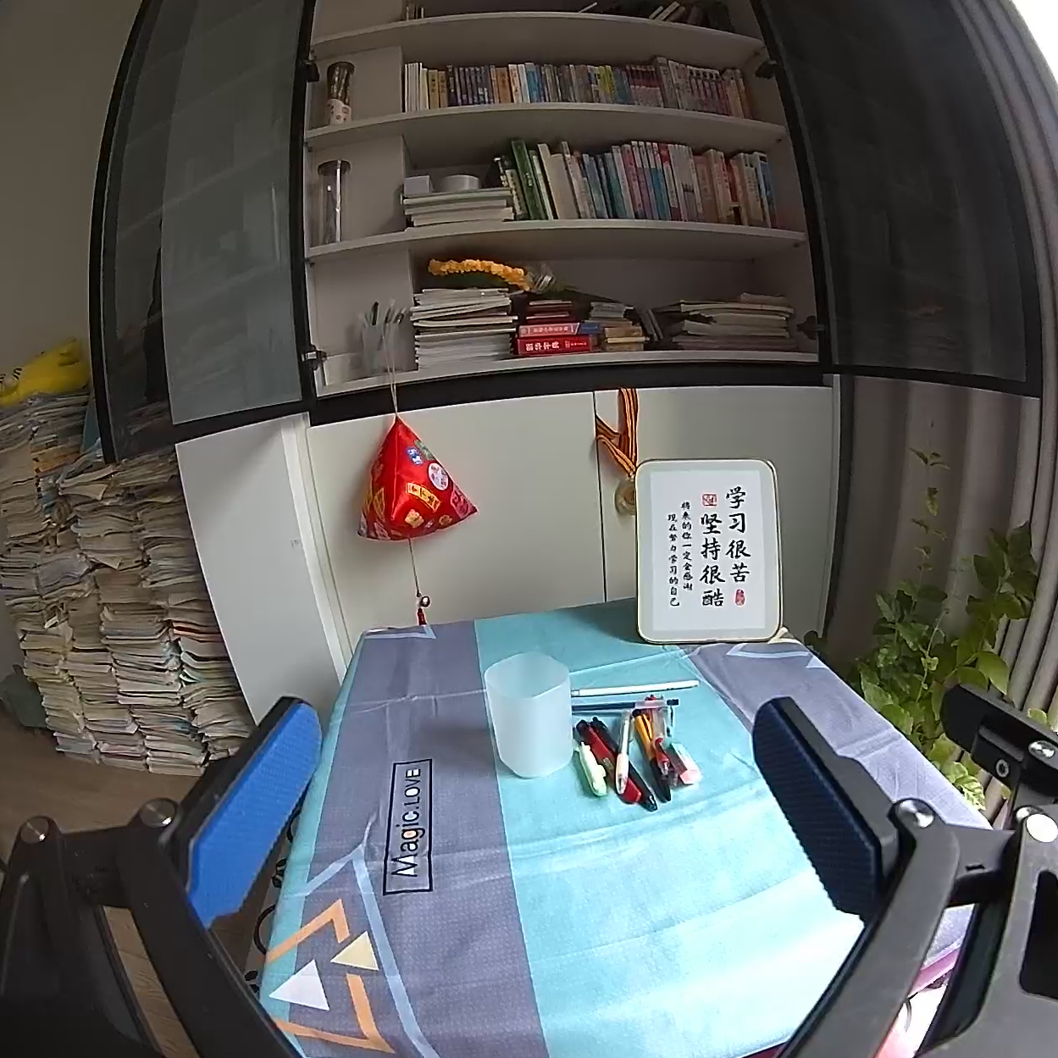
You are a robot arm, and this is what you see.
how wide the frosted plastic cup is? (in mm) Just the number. 75
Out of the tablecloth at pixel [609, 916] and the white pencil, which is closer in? tablecloth
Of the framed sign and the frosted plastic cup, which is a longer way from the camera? framed sign
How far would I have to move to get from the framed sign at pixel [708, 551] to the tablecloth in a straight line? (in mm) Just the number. 472
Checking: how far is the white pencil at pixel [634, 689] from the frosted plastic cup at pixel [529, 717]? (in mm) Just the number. 182
